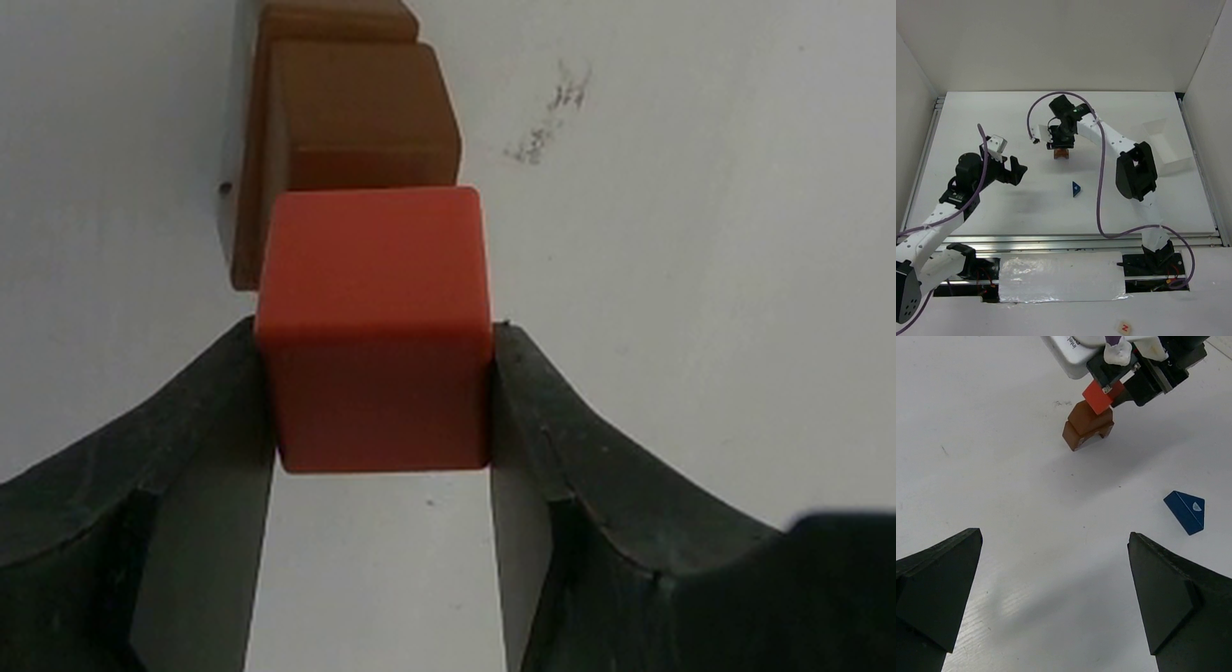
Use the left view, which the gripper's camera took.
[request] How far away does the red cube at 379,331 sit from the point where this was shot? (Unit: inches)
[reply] 5.0
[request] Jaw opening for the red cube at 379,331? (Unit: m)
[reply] 0.030
